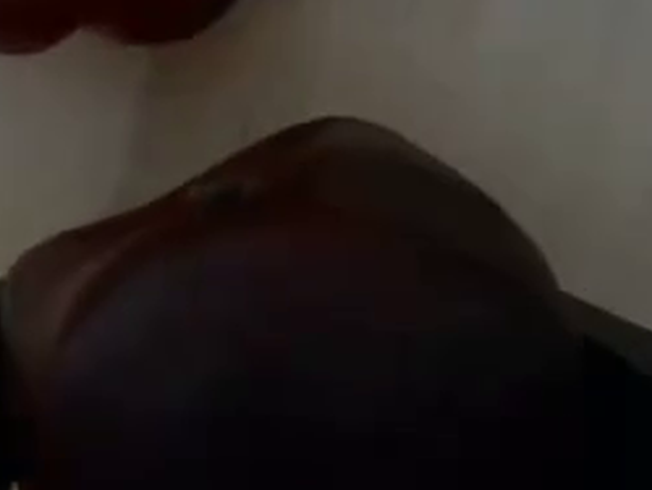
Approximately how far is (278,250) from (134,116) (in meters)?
0.061

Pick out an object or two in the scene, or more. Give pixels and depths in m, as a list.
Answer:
- dark maroon fruit (284, 389): 0.078 m

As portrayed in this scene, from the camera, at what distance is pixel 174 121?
12.9 centimetres

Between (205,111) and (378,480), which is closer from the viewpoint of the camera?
(378,480)

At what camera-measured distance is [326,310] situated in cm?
7.7

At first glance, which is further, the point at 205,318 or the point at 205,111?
the point at 205,111

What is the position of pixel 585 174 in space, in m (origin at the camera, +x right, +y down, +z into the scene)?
(0.039, -0.011, 0.135)

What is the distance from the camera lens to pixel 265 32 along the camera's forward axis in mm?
128

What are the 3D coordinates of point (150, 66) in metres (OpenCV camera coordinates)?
(-0.027, -0.028, 0.128)

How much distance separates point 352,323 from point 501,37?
70 mm

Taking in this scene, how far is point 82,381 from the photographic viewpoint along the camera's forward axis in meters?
0.076

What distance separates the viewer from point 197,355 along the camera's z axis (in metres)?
0.076

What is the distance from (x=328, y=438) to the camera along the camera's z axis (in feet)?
0.260

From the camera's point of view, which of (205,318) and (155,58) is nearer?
(205,318)

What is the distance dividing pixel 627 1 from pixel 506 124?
0.083 ft

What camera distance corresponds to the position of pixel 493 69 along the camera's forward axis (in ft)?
0.432

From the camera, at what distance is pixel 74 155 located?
129 millimetres
